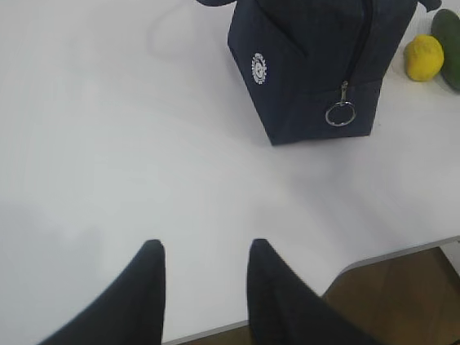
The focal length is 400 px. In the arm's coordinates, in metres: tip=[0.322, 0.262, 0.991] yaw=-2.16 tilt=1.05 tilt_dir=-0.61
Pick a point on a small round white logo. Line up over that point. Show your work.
Small round white logo: pixel (260, 69)
Where the gripper would land: below the picture
Offset right in the picture ≈ 0.062 m
Offset up in the picture ≈ 0.281 m
Picture right, in the arm's axes = (cos(yaw), sin(yaw)) = (cos(-2.16), sin(-2.16)) = (-0.556, -0.831)
Picture up, in the arm's axes = (-sin(yaw), cos(yaw)) = (0.831, -0.556)
Move = offset right × picture right + offset up × picture up = 0.062 × (-0.556, -0.831) + 0.281 × (0.831, -0.556) = (0.199, -0.208) m
New position = tip + move = (0.322, 0.262) + (0.199, -0.208) = (0.521, 0.054) m
Distance to move = √(0.199² + (-0.208)²) = 0.288 m
Lined up already (within 0.02 m)? 0.288 ≥ 0.02, so no
